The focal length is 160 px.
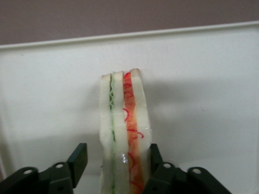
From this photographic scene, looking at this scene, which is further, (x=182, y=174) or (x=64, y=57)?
(x=64, y=57)

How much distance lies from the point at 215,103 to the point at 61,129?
213mm

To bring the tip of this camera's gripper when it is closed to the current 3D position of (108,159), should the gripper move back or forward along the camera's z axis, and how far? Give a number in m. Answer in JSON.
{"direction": "back", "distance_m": 0.030}

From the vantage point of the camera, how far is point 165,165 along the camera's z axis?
11.2 cm

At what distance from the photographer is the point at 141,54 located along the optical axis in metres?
0.198

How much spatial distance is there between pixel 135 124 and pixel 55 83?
123 millimetres

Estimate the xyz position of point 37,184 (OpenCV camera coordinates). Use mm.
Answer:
(-60, 55, 101)

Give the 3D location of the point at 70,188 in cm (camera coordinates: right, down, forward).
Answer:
(-3.3, 4.8, 8.4)

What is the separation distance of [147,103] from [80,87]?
90 millimetres

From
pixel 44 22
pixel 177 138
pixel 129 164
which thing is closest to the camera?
pixel 129 164

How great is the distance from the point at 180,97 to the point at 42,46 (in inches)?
7.36

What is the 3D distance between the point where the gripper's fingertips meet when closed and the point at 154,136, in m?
0.072

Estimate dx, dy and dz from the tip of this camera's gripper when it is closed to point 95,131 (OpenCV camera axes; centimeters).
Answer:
(-3.6, -0.8, 5.1)

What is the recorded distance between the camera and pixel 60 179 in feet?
0.306

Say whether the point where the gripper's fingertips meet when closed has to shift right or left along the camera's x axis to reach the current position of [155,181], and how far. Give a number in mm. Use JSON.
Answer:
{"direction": "right", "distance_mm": 26}

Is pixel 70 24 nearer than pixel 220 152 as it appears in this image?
Yes

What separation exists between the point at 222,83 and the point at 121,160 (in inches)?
6.69

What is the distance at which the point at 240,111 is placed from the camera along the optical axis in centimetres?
22.0

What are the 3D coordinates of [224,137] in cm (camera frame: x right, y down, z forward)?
(13.6, 5.6, 22.6)

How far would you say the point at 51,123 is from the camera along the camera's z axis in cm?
21.0

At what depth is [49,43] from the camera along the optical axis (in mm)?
190

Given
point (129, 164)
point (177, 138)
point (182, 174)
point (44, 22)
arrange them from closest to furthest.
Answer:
point (182, 174), point (129, 164), point (44, 22), point (177, 138)

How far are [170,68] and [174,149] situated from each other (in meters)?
0.116

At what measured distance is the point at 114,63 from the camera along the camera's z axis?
0.198m

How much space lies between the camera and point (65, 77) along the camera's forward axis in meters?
0.199

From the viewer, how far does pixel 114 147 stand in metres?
0.135
